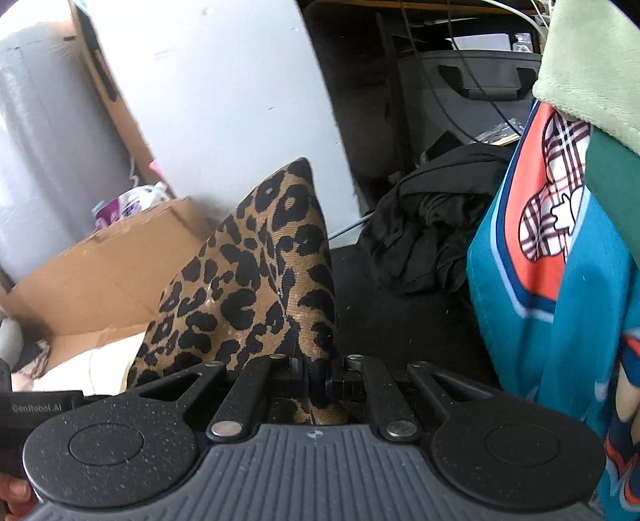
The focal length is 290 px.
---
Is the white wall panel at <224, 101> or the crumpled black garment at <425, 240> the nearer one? white wall panel
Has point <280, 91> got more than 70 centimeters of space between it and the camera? No.
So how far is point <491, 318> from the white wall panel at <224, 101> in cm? 35.7
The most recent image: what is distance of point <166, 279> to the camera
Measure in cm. 43.9
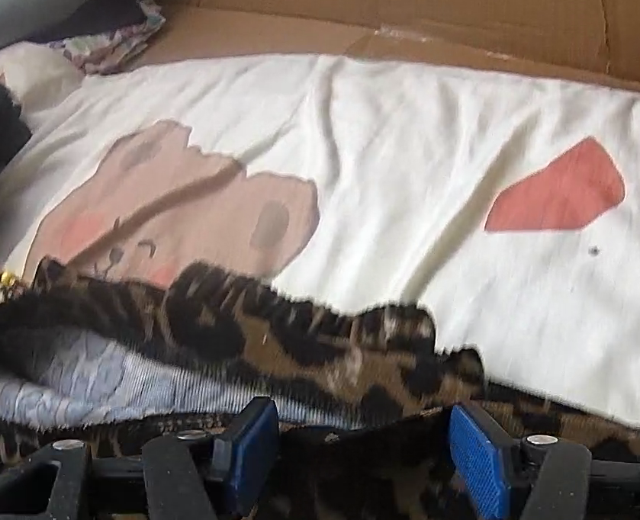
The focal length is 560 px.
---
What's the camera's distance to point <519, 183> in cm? 28.2
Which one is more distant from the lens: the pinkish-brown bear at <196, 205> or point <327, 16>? point <327, 16>
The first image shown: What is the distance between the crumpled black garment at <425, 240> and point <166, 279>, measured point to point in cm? 39.4
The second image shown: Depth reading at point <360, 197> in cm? 30.8
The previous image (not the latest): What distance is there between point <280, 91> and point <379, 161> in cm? 37.2
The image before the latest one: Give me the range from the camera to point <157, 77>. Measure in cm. 26.1
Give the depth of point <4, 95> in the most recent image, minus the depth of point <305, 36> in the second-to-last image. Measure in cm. 23.3
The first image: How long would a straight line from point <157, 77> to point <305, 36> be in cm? 18.1
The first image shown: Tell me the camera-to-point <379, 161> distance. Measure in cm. 61.1
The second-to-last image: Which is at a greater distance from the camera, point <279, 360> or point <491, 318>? point <491, 318>
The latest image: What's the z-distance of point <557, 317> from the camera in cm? 22.6
